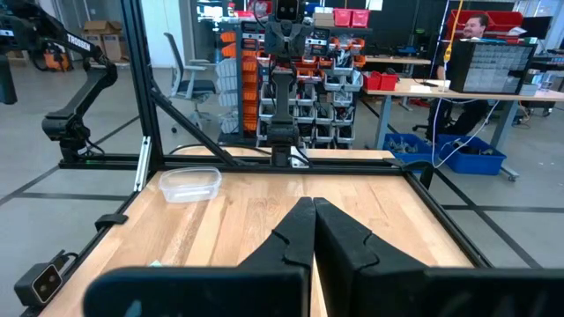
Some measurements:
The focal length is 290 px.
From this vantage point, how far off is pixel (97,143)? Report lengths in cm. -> 279.6 centimetres
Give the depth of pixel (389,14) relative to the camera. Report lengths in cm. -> 402.6 centimetres
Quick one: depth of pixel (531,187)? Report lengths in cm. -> 229.7 centimetres
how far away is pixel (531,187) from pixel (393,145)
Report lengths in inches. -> 44.1 inches
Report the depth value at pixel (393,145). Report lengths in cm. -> 267.3 centimetres
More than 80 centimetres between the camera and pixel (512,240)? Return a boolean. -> true
